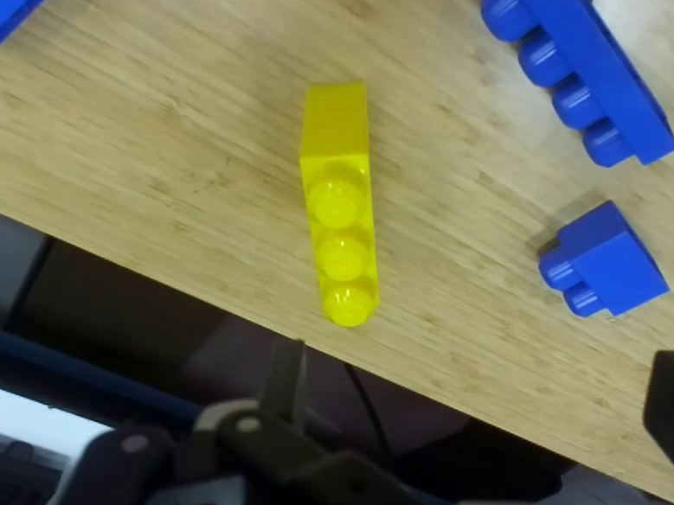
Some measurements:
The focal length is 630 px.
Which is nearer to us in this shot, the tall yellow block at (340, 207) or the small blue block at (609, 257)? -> The tall yellow block
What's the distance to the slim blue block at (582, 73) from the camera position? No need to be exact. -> 30 cm
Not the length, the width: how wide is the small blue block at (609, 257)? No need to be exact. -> 6 cm
